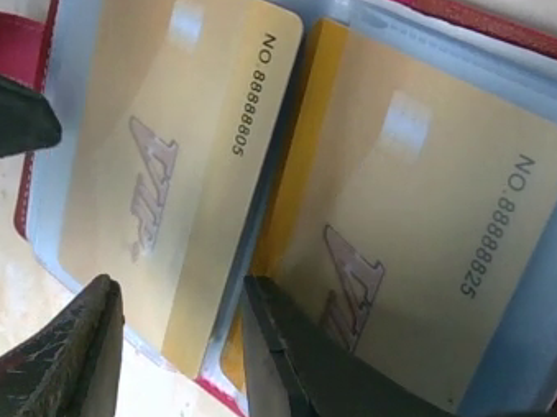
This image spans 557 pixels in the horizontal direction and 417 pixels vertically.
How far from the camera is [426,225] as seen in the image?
0.121m

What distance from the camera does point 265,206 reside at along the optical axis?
0.144m

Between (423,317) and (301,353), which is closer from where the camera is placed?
(301,353)

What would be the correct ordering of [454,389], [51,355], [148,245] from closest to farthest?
[51,355]
[454,389]
[148,245]

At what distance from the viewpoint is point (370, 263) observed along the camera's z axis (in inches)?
5.10

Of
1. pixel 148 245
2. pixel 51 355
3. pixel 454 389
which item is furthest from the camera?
pixel 148 245

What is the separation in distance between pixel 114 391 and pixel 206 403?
1.93 inches

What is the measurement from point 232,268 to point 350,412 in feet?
0.235

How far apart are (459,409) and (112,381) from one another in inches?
2.39

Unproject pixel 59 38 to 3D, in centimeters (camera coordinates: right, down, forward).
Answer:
(-5.5, -4.3, 17.4)

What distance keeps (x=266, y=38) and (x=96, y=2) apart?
53mm

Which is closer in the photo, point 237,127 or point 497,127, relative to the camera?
point 497,127

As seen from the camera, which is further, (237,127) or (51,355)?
(237,127)

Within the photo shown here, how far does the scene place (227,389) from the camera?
6.58 inches

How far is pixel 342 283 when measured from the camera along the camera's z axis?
13.4cm

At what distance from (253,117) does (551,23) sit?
54mm

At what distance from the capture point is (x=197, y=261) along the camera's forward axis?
0.152 meters

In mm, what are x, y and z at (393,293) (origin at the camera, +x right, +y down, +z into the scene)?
(20, 15, 127)

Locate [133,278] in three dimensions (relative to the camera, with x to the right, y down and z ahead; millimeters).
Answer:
(-35, 16, 166)

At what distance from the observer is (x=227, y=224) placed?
14.6 cm

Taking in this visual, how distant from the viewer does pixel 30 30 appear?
0.196m

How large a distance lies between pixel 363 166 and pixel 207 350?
0.058 metres

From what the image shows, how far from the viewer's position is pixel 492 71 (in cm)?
11.1
